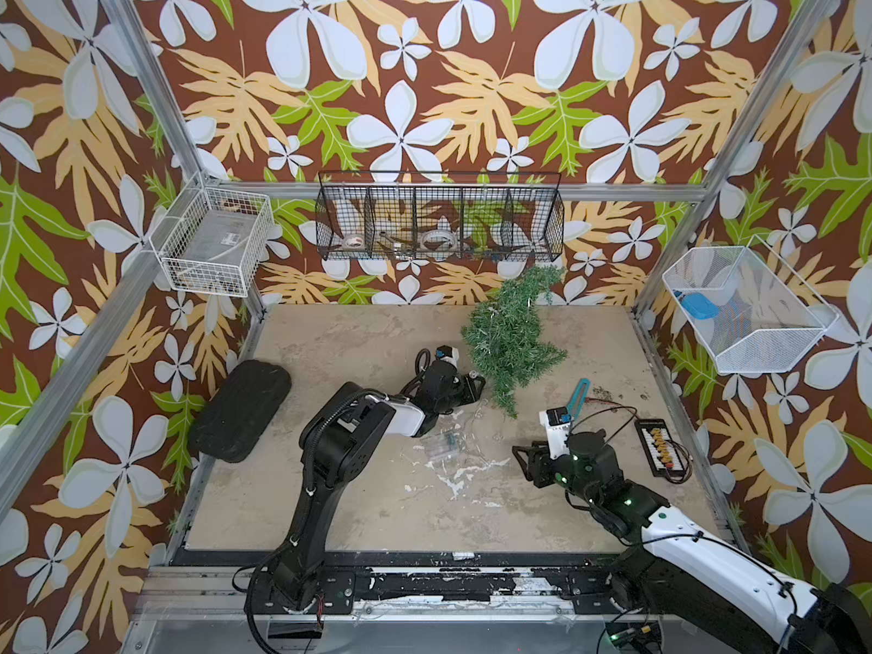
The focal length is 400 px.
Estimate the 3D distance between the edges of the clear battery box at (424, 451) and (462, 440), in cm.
9.4
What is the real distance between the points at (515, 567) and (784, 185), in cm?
90.3
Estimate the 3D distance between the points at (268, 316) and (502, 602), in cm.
96.9
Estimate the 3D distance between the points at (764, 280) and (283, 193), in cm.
104.2
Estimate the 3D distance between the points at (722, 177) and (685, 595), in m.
0.877
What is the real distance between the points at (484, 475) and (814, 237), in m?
0.757
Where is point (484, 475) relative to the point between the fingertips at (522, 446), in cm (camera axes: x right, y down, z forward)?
-7.0, 8.2, 6.3
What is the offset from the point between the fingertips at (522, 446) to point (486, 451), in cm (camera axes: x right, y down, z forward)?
-6.1, 3.8, 10.4
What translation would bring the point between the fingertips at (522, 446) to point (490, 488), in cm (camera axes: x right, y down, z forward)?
-5.9, 10.6, 4.7
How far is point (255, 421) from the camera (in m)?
0.929
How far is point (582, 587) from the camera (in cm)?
76.4
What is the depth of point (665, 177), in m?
0.948
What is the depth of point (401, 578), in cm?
77.9
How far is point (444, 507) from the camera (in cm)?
86.2
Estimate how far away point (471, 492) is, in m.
0.880
